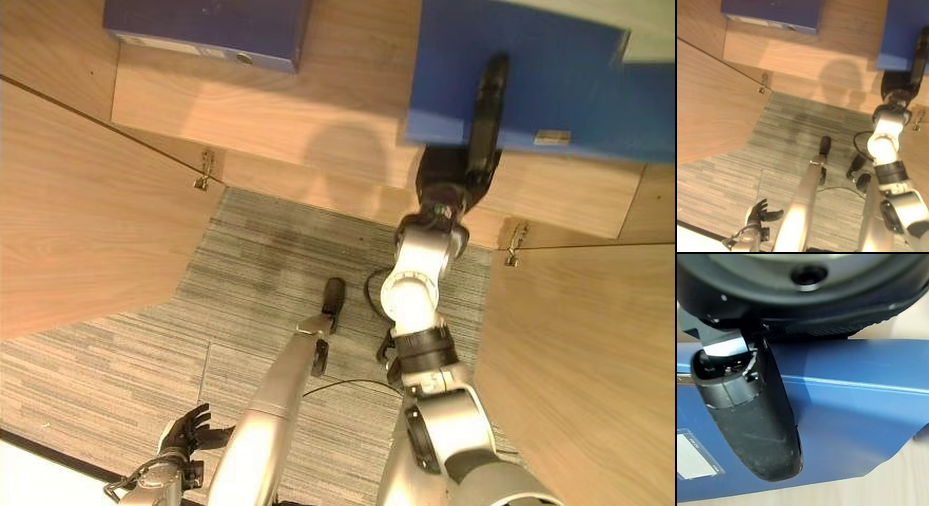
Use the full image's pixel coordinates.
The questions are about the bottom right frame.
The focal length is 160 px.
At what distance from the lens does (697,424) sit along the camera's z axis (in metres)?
0.10

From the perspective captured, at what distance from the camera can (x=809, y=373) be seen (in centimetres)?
8.7

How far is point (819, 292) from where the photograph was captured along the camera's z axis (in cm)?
5.0

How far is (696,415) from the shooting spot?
0.10 m

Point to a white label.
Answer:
[677, 456]

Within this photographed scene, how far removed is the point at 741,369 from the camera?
52 mm

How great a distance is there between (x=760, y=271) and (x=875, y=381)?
75 millimetres

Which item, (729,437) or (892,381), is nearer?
(729,437)

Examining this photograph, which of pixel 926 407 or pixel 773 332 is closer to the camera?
pixel 773 332

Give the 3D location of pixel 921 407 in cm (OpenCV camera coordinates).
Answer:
(7.2, 1.7, 10.3)

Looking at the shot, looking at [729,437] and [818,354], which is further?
[818,354]

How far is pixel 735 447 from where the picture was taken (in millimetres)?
66

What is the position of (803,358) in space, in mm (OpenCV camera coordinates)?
(0, -13, 93)

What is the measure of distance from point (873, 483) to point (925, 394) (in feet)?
0.88

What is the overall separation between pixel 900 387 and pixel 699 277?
97mm

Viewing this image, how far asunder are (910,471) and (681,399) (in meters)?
0.38

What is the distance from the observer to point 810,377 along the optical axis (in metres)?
0.09

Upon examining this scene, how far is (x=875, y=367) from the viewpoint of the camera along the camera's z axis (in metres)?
0.09
